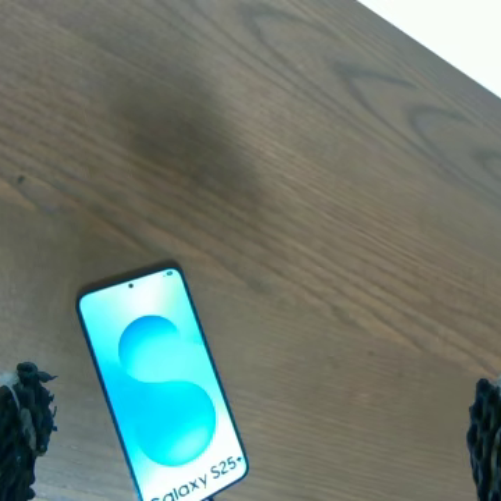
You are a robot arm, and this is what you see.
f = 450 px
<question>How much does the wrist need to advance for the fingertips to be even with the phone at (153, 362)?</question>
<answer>0.168 m along the approach axis.</answer>
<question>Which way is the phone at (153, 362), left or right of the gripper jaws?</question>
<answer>Left, as far as I can tell.</answer>
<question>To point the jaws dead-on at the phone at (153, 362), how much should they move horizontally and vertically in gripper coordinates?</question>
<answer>It's 0.074 m left and 0.128 m down in the gripper's frame.</answer>
